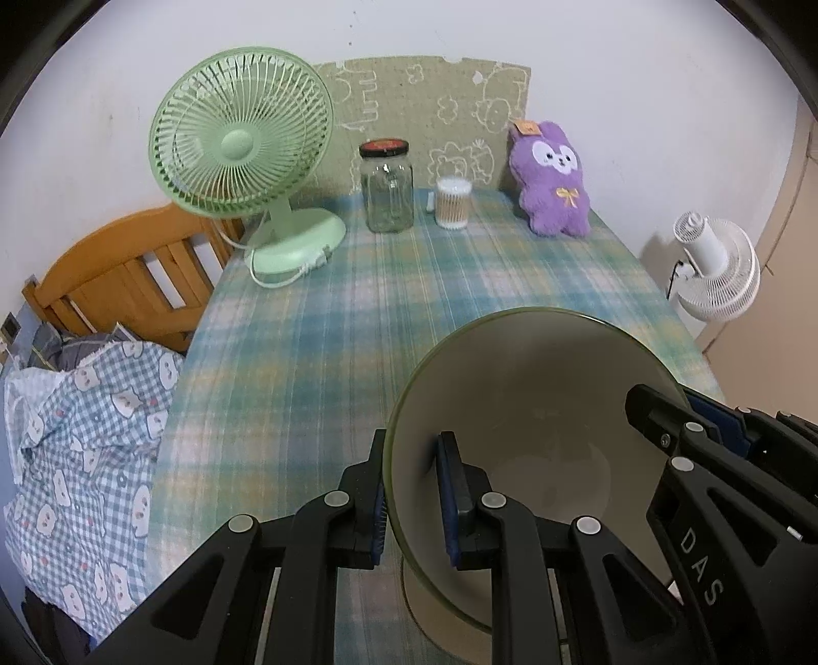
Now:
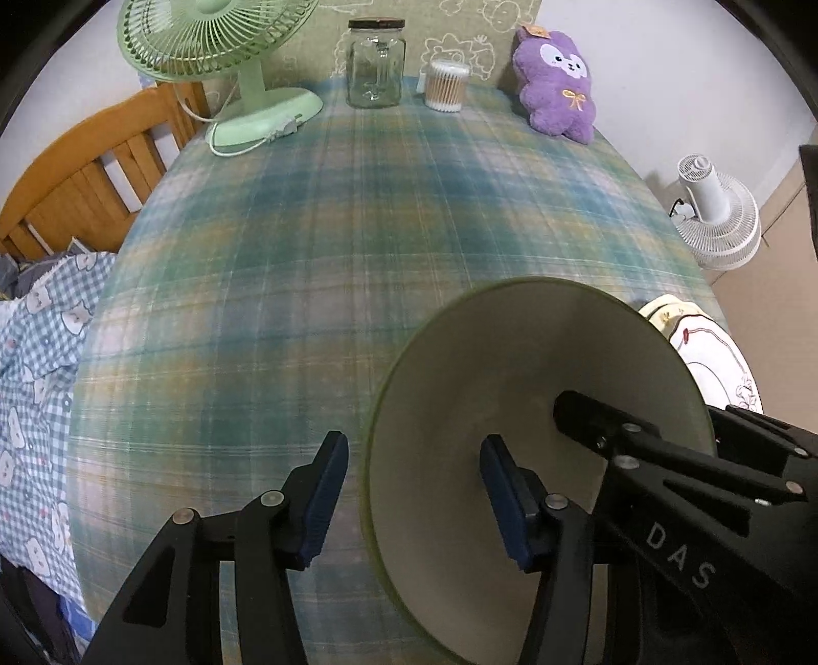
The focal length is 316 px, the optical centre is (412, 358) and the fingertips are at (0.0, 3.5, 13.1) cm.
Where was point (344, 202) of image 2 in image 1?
[375, 340]
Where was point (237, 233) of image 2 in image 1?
[289, 373]
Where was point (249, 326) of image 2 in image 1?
[310, 457]
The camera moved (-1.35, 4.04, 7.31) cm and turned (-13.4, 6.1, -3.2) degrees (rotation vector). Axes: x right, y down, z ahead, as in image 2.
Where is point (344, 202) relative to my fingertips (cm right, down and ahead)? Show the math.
Same point in image 1: (375, 340)
Lens distortion: too large to triangulate
Estimated depth ≈ 24.0 cm
Right of the camera ≈ -5.7 cm
Down from the camera ≈ -13.2 cm
Offset = (right, down, depth) - fingertips = (-5.7, -13.2, 24.0) - (0.0, 3.5, 13.1) = (-5.7, -16.7, 10.9) cm
If I closed now, would that point be between the fingertips? no
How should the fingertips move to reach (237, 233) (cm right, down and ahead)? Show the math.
Same point in image 1: (289, 373)
Lens distortion: too large to triangulate
Estimated depth ≈ 21.9 cm
Right of the camera ≈ -14.6 cm
Down from the camera ≈ -10.4 cm
Offset = (right, down, depth) - fingertips = (-14.6, -10.4, 21.9) - (0.0, 3.5, 13.1) = (-14.6, -13.9, 8.8) cm
If I closed now, would that point be between the fingertips? no
